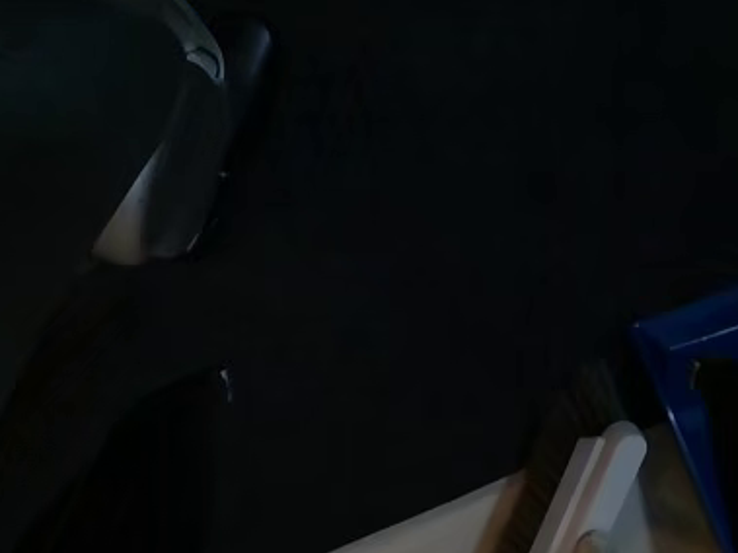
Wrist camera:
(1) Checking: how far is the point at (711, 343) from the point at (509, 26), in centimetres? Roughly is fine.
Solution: 30 cm
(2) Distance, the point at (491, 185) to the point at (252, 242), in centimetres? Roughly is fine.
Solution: 19 cm
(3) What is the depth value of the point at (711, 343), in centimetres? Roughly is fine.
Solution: 62 cm
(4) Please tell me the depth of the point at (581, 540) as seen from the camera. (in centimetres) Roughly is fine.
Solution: 54 cm
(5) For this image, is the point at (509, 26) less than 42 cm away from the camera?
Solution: no
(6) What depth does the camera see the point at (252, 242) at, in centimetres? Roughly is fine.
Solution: 61 cm
